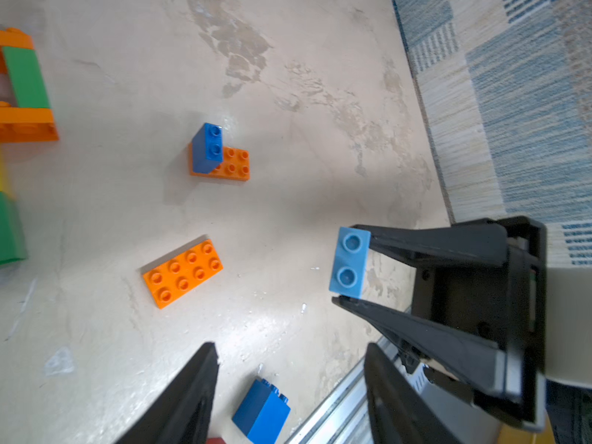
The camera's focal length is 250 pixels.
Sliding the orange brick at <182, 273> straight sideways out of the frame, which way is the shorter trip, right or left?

Left.

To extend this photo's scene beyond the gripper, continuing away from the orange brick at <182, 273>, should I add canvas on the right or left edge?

Right.

